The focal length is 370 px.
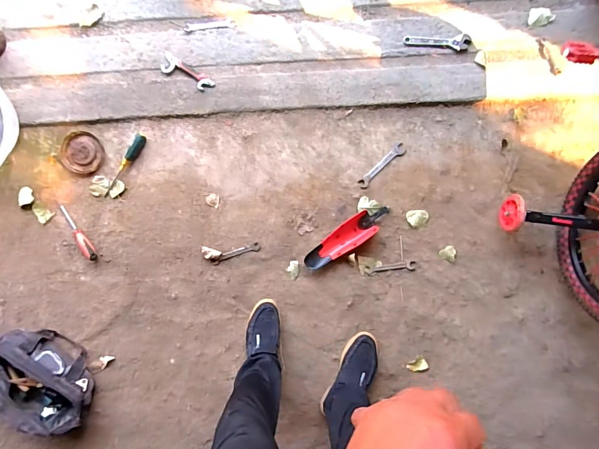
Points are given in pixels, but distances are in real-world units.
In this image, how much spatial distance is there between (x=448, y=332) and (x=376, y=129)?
0.650 metres

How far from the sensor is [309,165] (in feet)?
3.706

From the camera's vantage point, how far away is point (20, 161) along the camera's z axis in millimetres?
1138

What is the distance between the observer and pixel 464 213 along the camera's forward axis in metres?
1.117

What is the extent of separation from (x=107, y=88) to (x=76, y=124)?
0.476 feet

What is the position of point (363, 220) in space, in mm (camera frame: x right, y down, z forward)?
(193, -12, 1120)

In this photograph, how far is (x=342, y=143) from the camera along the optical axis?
112.3cm

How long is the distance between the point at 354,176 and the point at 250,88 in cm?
40.5

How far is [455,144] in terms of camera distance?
113.8 centimetres

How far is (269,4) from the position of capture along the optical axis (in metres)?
1.102

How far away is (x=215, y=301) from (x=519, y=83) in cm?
110.6

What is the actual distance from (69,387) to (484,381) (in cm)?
119.8

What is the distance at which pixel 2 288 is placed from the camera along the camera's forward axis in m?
1.144

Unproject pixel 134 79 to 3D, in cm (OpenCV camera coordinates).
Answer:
(-49.0, -43.4, 111.5)

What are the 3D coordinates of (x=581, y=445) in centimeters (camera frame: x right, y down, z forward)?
(82.2, 64.4, 109.2)

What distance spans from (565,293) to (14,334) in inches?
63.82

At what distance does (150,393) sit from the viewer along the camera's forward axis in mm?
1137

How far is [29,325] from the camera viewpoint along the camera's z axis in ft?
3.762
